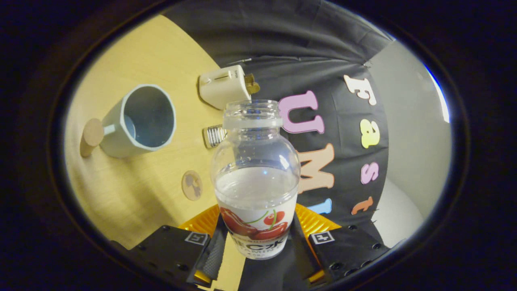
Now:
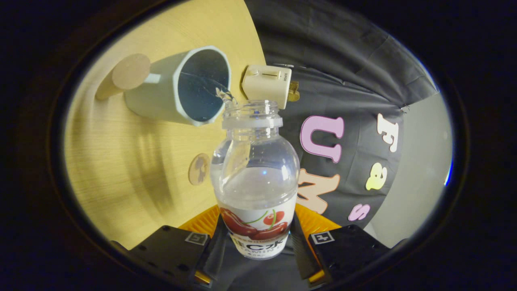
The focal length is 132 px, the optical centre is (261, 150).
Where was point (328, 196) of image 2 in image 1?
[330, 167]
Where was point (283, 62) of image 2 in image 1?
[235, 60]
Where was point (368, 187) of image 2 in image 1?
[366, 145]
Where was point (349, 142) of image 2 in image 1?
[327, 110]
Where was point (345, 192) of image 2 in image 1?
[345, 158]
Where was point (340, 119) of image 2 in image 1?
[309, 92]
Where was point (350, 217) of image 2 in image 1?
[363, 180]
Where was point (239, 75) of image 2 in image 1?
[194, 88]
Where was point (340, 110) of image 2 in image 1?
[306, 84]
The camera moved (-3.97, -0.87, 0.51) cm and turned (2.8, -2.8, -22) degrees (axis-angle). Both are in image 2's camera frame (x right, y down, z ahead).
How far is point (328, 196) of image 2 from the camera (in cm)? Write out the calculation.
In image 1: (330, 167)
Lens distortion: too large to triangulate
Estimated depth: about 79.7 cm
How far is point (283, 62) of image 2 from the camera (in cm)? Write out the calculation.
In image 1: (235, 60)
Lens distortion: too large to triangulate
Estimated depth: about 77.9 cm
